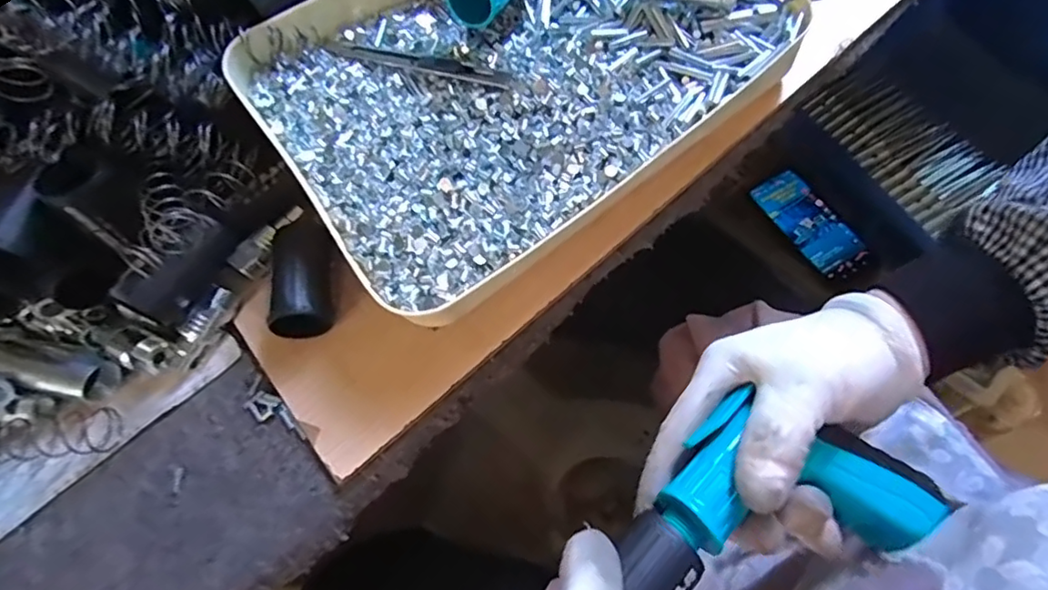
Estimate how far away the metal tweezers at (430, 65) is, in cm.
36.3
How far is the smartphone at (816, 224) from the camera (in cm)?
70.5
